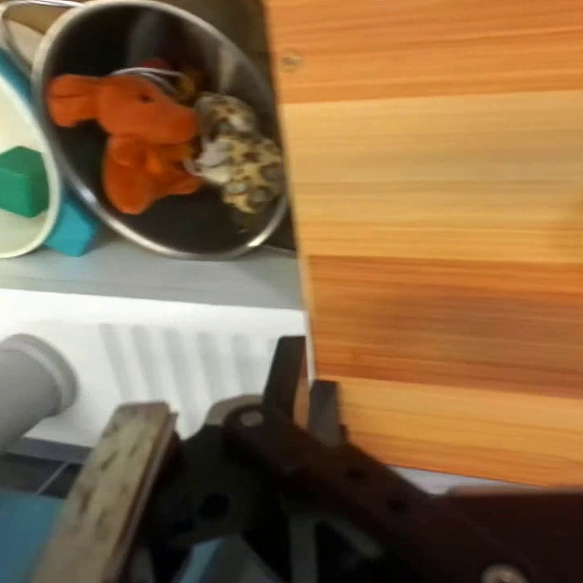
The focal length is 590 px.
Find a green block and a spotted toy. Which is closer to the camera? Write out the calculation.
Green block: at (18, 182), depth: about 34.1 cm
Spotted toy: at (244, 163), depth: about 30.1 cm
Comparison: 30.1 < 34.1
Answer: spotted toy
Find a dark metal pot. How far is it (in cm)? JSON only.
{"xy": [187, 236], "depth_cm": 30.7}
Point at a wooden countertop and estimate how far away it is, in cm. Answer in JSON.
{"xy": [455, 177], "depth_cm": 20.8}
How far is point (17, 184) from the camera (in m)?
0.34
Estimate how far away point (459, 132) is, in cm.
20.1
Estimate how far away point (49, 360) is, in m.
0.30
